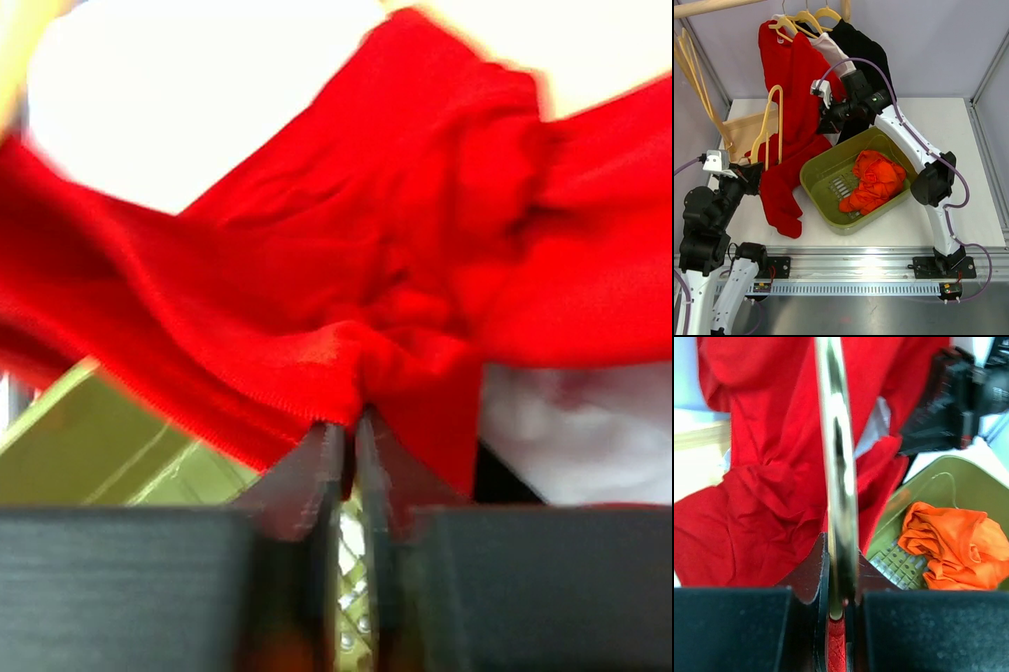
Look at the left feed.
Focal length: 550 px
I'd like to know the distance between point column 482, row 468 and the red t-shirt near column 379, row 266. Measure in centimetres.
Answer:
Approximately 14.9 centimetres
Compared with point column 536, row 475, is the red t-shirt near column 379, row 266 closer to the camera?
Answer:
No
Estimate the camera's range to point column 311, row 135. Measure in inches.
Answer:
Approximately 17.0 inches
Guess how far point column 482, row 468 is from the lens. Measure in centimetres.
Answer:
Approximately 33.3 centimetres
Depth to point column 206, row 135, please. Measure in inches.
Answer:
Approximately 18.7 inches
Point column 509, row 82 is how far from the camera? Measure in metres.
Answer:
Approximately 0.298 metres
